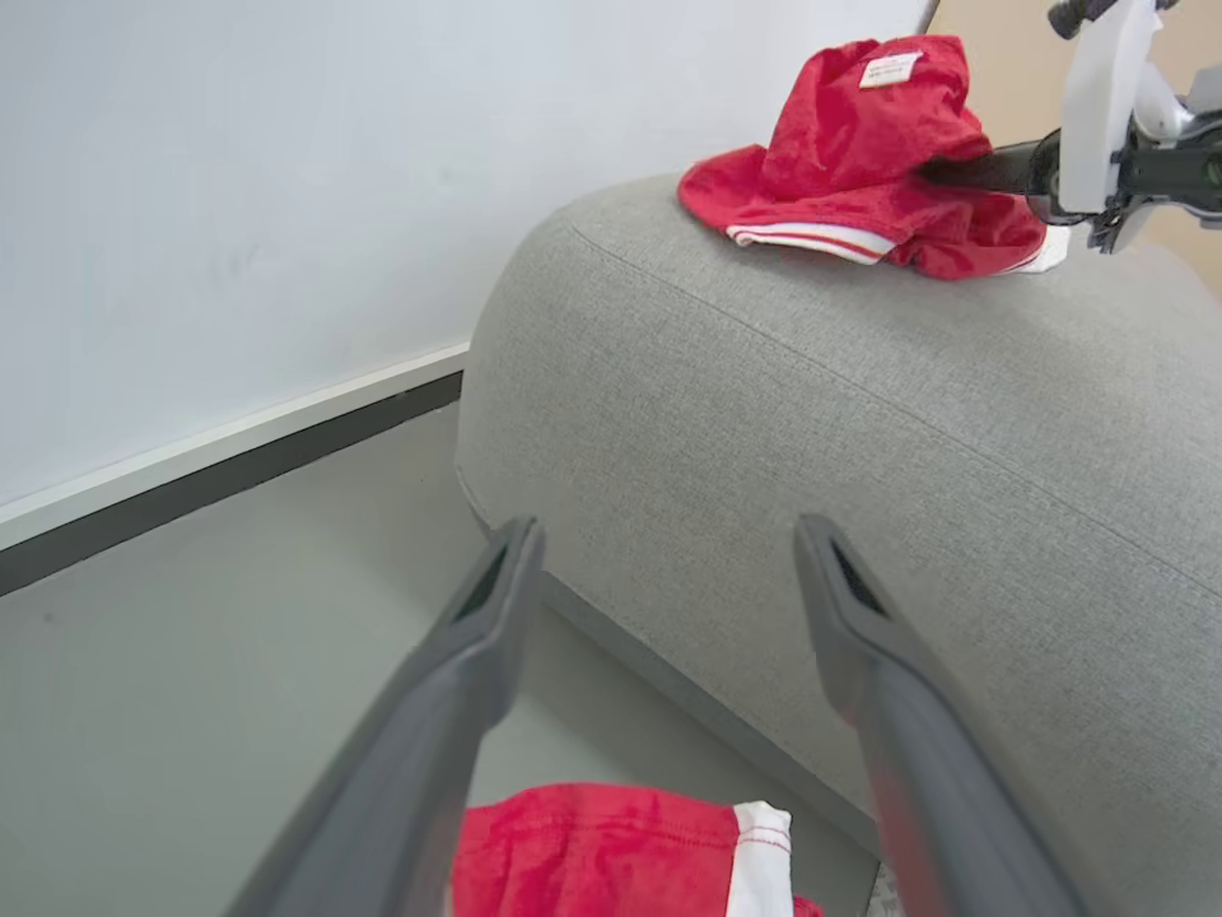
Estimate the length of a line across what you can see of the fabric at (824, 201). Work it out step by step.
Actual span ≈ 13.4 cm
Opposite edges: (738, 241), (980, 131)
Apparent span = √((980 − 738)² + (241 − 131)²) = 266 px
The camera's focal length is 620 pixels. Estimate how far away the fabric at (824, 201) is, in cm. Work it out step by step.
Depth = focal length × actual span / apparent span = 620 × 13.4 / 266 = 31.2 cm
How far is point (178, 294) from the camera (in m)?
0.42
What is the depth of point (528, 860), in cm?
25.4
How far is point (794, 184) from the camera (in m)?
0.33
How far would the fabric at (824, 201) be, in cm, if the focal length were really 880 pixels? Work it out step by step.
Depth = focal length × actual span / apparent span = 880 × 13.4 / 266 = 44.3 cm
